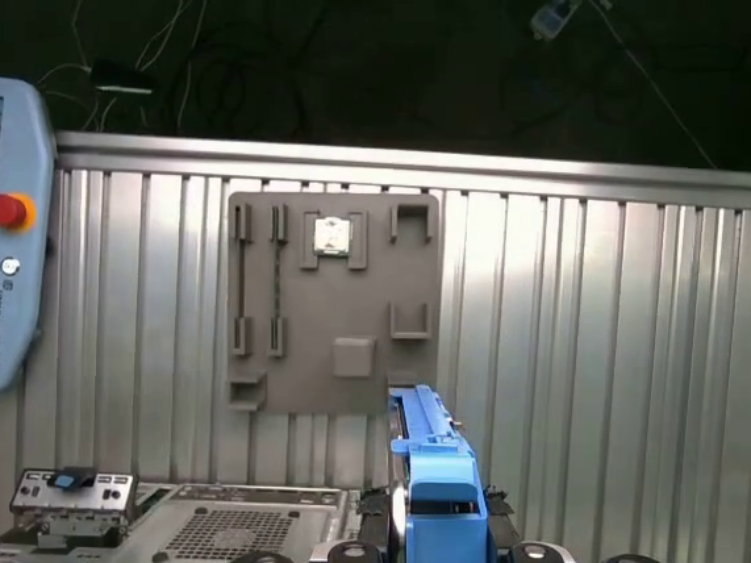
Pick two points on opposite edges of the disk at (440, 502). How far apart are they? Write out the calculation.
Actual span ≈ 2.1 cm
Endpoints: (407, 506), (485, 499)
Span in the image = sqrt((485 - 407)^2 + (506 - 499)^2) = 78 px
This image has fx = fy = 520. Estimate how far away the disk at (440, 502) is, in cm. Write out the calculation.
Depth = focal length * actual span / span in the image = 520 * 2.1 / 78 = 14.0 cm
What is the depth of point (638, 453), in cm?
52.4
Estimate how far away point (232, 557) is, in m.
0.374
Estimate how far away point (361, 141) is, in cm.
132.1
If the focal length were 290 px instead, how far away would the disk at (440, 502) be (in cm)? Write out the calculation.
Depth = focal length * actual span / span in the image = 290 * 2.1 / 78 = 7.8 cm
